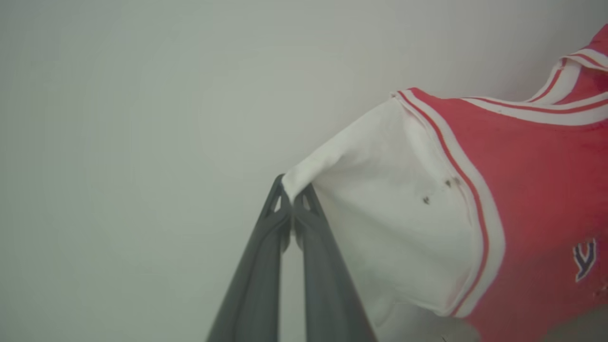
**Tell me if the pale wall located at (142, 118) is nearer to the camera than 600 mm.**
yep

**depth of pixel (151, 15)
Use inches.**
9.3 in

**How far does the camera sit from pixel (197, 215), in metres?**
0.287 m

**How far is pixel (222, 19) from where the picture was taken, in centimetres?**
24.8 cm

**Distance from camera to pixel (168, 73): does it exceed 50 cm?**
nope

